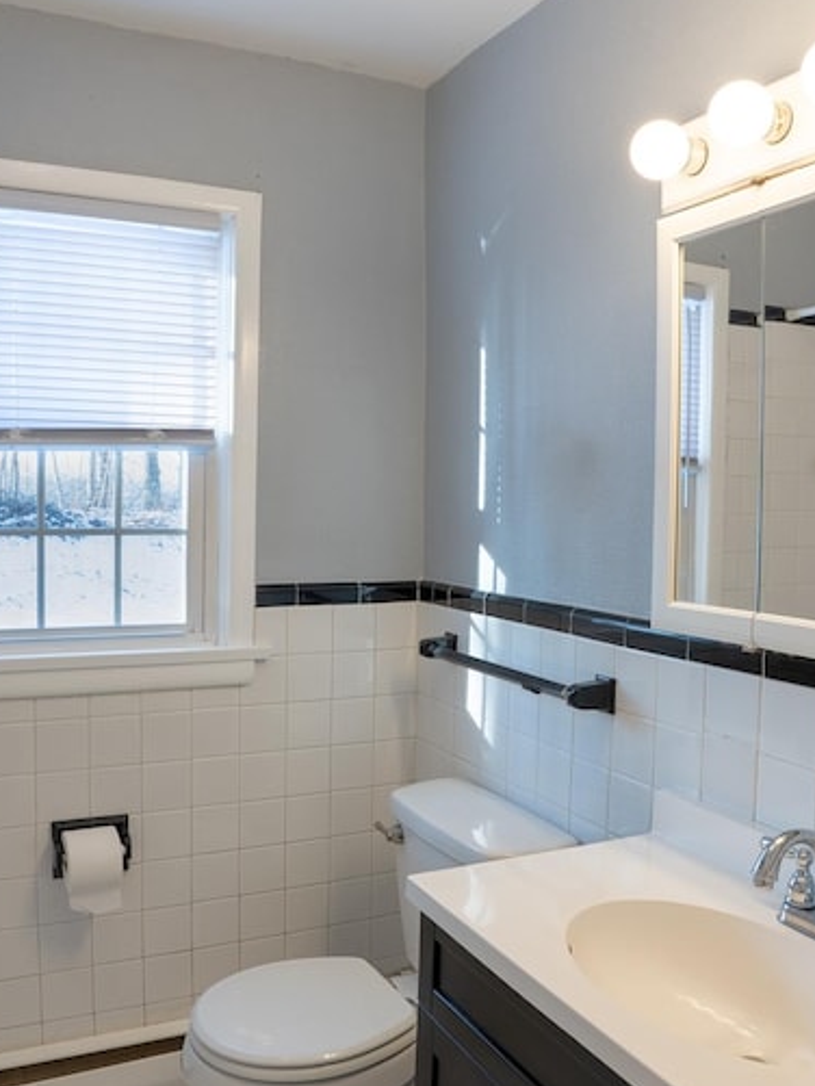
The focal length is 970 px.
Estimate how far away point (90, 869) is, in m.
2.148
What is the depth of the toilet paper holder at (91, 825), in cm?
225.2
